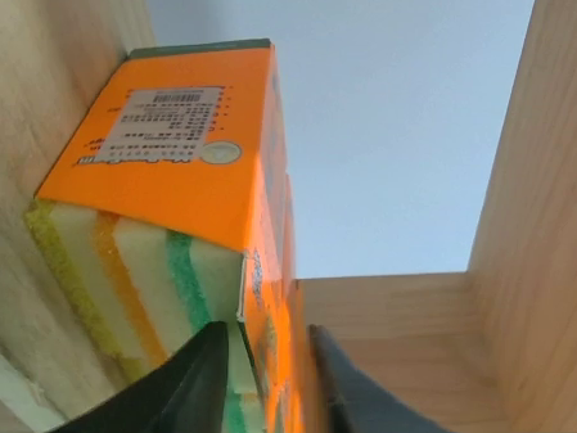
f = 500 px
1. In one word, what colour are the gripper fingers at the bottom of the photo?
Black
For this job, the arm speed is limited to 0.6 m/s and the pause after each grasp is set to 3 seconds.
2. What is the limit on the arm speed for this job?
0.6 m/s
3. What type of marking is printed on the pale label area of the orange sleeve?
A barcode with small text
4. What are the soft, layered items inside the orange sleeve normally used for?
They appear to be sponges, which are normally used for cleaning or washing up.
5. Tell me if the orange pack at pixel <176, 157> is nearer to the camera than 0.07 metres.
no
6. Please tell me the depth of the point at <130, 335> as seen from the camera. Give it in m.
0.170 metres
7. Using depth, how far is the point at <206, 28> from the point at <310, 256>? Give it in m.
0.269 metres
